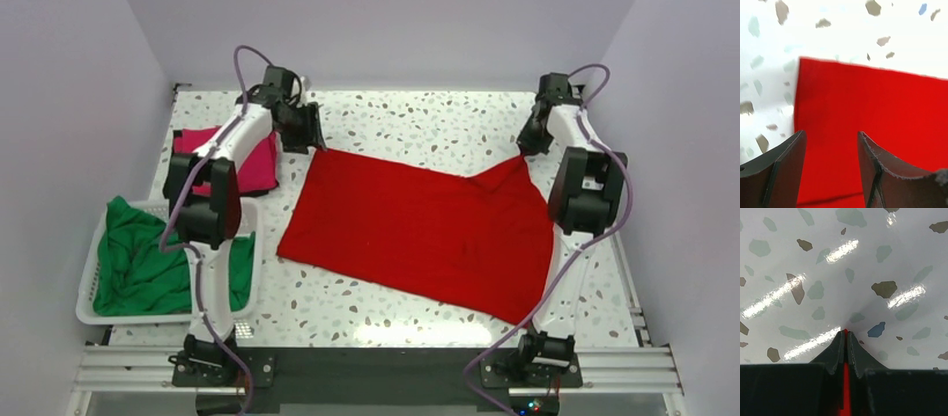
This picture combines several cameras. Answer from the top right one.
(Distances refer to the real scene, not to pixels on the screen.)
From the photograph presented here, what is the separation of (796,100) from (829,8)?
0.101 m

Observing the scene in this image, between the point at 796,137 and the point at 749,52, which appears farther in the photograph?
the point at 749,52

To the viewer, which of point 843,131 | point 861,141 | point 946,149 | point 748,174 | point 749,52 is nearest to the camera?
point 748,174

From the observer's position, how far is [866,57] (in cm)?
20.6

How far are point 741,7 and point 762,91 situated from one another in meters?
0.075

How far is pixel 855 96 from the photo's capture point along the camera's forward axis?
21.8 centimetres

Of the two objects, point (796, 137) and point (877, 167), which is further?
point (796, 137)

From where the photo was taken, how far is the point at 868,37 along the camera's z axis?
198 mm

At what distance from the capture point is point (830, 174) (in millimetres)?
244

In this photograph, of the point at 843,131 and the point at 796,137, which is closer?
the point at 796,137

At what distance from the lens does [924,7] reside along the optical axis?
0.214m

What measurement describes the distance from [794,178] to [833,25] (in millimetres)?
149

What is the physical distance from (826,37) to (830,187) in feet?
0.672

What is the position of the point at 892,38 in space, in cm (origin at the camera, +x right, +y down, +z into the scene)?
(5.9, -8.0, 21.1)

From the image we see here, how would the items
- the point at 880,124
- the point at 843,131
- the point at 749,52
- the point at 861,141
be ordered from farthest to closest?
the point at 880,124 → the point at 843,131 → the point at 749,52 → the point at 861,141

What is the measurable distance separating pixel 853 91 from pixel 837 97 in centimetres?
2.2

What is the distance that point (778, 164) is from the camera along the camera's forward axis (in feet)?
0.257

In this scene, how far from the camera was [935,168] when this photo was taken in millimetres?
345

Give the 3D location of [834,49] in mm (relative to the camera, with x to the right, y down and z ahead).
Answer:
(-10, -59, 188)

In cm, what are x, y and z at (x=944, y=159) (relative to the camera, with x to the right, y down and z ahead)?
(20.3, 11.2, 34.7)

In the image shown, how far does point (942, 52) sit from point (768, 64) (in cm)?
23.6

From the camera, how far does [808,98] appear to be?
0.194m

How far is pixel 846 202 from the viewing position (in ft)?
0.901
